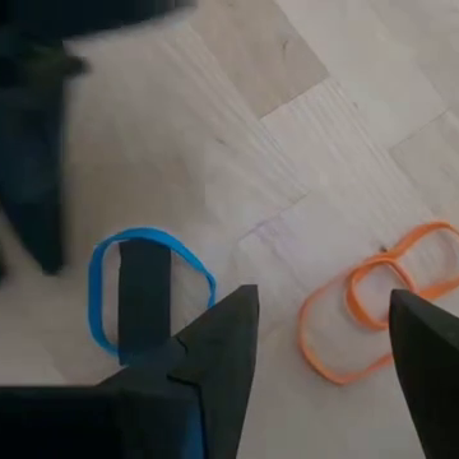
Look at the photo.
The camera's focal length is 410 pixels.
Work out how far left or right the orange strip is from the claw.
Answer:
Right: 3.8 cm.
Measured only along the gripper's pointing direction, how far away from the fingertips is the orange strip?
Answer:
Roughly 9.3 cm.
